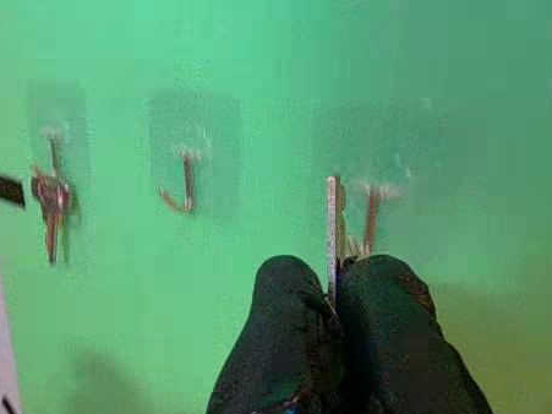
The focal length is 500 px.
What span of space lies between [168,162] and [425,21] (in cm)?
11.6

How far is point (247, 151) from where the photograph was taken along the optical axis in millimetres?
183

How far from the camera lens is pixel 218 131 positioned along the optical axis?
18.8 centimetres

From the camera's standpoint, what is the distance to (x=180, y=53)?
190 millimetres

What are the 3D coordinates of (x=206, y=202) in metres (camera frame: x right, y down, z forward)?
(-0.028, -0.002, 0.201)

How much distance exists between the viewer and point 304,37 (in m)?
0.159

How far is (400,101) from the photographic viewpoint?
0.477 ft

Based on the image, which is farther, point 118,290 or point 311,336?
point 118,290

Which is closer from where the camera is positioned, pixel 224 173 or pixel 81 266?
pixel 224 173

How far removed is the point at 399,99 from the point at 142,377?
198 millimetres

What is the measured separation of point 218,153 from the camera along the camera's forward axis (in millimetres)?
191

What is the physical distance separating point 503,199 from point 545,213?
11 millimetres

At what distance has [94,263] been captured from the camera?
0.257 meters

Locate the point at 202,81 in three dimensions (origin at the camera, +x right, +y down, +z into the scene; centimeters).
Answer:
(-2.7, -4.6, 18.7)

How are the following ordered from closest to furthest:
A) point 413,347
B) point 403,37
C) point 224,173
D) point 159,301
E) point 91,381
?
1. point 413,347
2. point 403,37
3. point 224,173
4. point 159,301
5. point 91,381

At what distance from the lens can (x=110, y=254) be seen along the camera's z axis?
246 mm

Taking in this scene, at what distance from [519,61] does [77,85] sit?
185 mm
